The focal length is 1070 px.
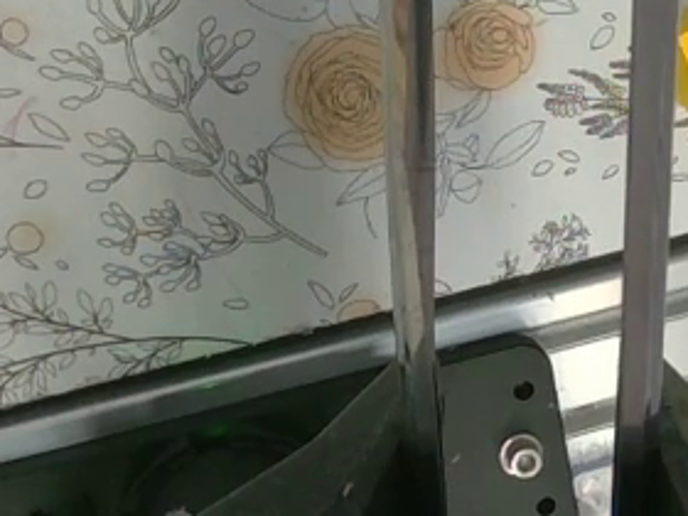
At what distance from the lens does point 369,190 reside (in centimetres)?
31.1

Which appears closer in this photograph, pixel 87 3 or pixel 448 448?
pixel 87 3

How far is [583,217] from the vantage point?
1.042 ft

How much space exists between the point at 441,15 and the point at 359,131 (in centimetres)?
4.0

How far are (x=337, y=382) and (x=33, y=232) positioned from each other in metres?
0.09

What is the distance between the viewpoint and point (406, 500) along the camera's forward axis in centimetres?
10.6

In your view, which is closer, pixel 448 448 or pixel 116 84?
pixel 116 84

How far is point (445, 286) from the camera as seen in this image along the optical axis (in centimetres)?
31.9

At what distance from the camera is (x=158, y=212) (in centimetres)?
30.7

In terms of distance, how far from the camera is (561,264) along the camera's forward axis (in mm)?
321

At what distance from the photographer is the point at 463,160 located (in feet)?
1.02

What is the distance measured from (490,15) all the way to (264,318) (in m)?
0.11

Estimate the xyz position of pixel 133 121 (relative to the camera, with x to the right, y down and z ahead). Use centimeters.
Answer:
(-5.5, -3.7, 30.1)

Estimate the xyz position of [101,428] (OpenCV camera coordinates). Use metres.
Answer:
(-0.067, 0.049, 0.321)

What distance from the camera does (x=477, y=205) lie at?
1.030 ft

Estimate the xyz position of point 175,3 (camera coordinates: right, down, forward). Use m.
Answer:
(-0.043, -0.068, 0.294)

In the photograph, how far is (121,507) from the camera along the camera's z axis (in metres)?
0.31

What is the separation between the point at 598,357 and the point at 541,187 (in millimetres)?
58

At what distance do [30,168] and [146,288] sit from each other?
4.4 centimetres

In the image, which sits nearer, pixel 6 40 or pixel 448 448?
pixel 6 40

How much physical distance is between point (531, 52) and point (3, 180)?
148 millimetres
